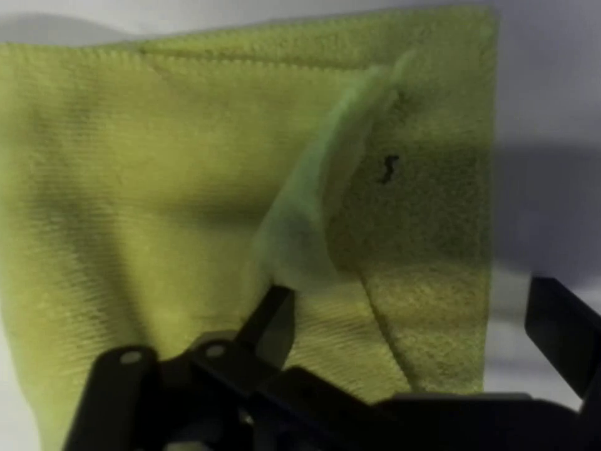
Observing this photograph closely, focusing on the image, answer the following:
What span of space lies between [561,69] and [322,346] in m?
0.116

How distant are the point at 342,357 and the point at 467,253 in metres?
0.055

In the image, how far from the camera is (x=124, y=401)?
9.3cm

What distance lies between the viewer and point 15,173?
14.1 centimetres

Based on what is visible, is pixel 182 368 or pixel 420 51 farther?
pixel 420 51

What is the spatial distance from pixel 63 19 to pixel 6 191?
0.176 ft

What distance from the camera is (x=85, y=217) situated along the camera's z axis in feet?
0.484

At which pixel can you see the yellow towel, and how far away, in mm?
(94,126), 141 mm

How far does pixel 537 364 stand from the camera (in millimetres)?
164

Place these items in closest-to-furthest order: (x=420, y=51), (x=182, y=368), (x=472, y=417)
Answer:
1. (x=472, y=417)
2. (x=182, y=368)
3. (x=420, y=51)

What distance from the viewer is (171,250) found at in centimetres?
15.0

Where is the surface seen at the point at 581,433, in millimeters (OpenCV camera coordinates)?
(46, 34, 73)

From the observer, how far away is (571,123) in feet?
0.464

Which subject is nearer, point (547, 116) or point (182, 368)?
point (182, 368)

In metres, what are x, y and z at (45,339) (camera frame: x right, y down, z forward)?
(-0.083, 0.037, 0.154)

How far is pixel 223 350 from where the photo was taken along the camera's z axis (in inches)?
4.37

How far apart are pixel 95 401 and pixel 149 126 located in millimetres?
80

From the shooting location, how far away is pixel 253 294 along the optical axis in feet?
0.501
